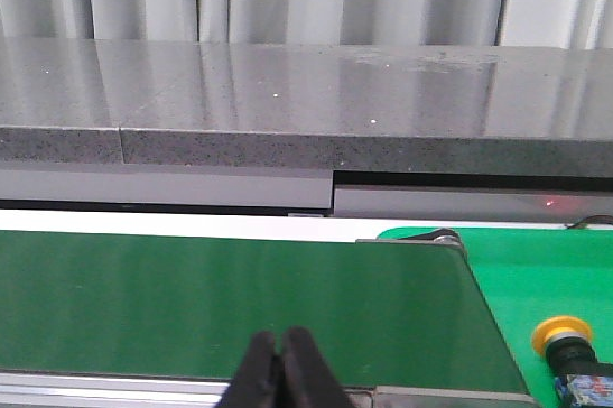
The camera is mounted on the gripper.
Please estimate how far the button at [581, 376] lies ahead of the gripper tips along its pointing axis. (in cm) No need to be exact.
19

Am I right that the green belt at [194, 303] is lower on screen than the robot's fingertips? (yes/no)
no

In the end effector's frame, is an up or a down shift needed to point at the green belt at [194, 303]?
down

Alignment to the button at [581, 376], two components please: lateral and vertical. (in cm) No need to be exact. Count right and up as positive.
[18, -13]

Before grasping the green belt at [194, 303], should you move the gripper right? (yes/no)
no

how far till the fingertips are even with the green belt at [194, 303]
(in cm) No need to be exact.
20

